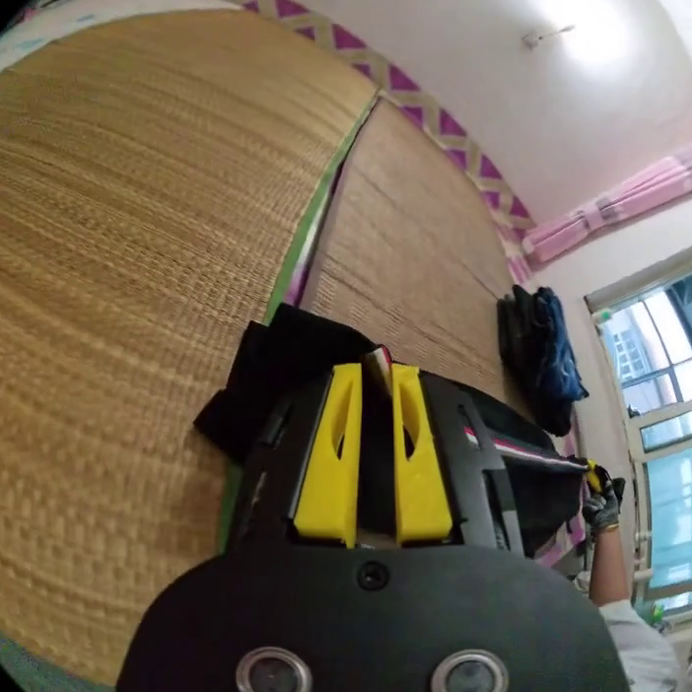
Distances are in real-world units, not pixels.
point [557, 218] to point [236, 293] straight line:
250.1 cm
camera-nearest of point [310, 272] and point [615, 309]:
point [310, 272]
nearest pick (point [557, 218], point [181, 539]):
point [181, 539]
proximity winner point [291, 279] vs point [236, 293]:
point [236, 293]
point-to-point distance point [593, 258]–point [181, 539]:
245.1 cm
